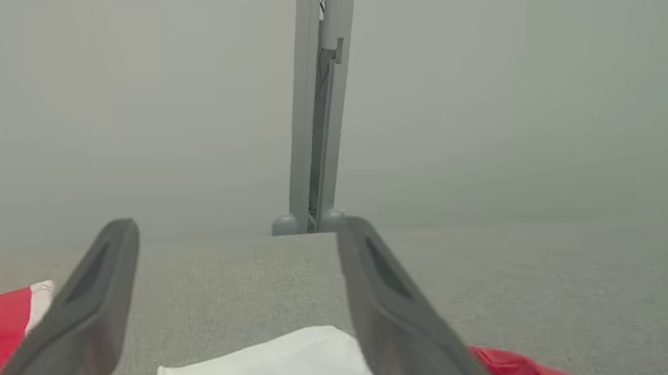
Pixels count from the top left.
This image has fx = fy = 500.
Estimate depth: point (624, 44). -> I'd estimate 77.1 centimetres.
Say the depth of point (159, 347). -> Roughly 31.4 centimetres.
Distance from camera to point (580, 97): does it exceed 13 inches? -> yes
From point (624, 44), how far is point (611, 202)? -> Roughly 26.2 centimetres in a straight line.
